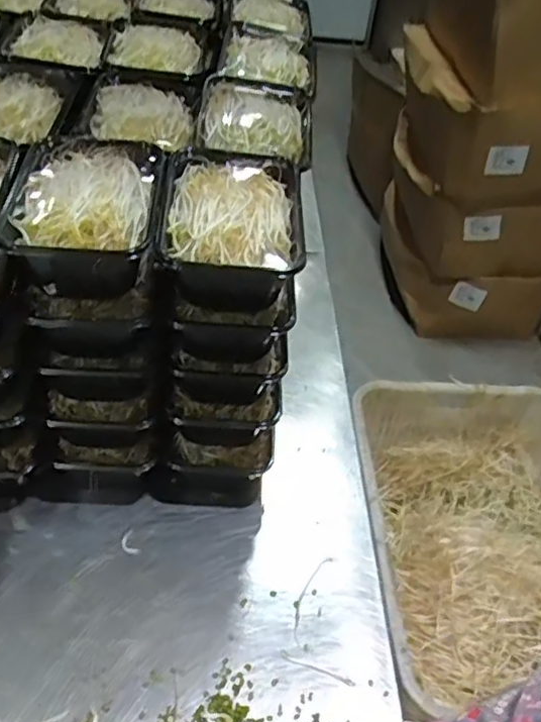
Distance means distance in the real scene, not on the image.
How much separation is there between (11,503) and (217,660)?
0.284 meters

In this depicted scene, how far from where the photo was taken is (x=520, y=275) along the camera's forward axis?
7.226ft

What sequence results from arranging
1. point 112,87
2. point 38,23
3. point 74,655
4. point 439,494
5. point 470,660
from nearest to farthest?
point 74,655, point 112,87, point 38,23, point 470,660, point 439,494

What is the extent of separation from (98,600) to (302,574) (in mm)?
207

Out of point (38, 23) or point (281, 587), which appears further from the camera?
point (38, 23)

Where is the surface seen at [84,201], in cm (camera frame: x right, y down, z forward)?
(-15.6, -13.3, 54.0)

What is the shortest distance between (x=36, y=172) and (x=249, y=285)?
21.6cm

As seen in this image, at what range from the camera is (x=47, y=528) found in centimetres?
67.2

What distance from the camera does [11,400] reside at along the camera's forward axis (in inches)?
24.66

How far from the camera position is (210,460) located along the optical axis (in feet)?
2.288

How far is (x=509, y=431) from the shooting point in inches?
50.40

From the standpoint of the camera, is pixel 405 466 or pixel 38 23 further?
pixel 405 466

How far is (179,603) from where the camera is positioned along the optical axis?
0.630 meters

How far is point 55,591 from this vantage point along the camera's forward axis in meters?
0.624

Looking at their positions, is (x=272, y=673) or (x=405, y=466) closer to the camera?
(x=272, y=673)

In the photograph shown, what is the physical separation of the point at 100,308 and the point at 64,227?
0.079 m

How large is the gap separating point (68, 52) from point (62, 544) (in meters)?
0.575

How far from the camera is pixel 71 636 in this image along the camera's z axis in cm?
59.4

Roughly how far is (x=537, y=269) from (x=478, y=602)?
1583mm

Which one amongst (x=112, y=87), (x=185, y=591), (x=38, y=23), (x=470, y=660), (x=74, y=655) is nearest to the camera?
(x=74, y=655)

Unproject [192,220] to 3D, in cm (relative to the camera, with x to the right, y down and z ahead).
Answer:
(-6.7, -11.9, 55.1)

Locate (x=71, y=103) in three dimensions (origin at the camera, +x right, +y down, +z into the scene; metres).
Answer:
(-0.212, -0.273, 0.690)

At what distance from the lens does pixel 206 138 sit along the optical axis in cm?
67.1
